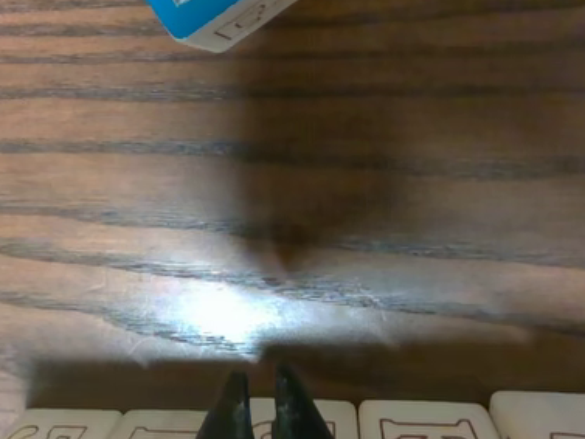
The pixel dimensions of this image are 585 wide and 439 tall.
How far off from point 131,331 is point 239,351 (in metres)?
0.028

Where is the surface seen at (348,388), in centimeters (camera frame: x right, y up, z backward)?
(1.3, -4.1, -12.3)

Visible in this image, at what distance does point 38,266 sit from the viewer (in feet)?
0.400

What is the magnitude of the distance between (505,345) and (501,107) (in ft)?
0.172

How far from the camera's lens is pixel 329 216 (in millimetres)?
113

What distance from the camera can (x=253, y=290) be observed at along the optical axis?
11.9cm

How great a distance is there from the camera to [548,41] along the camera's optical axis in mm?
101

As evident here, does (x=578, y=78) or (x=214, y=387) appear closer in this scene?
(x=578, y=78)

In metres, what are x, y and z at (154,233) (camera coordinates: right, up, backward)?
(-0.033, -0.003, -0.117)

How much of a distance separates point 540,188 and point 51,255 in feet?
0.370

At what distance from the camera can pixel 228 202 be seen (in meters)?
0.114

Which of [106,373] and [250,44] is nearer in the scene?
[250,44]

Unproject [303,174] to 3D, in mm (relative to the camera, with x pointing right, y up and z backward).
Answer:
(2, 10, -111)

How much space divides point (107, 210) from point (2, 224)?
0.029m

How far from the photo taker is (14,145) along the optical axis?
0.114 metres

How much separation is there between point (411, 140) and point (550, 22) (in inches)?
1.29

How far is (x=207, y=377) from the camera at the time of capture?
0.126 metres

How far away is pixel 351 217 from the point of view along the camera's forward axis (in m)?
0.113

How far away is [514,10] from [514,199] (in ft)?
0.122

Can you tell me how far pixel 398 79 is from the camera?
0.105 metres

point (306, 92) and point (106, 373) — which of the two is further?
point (106, 373)
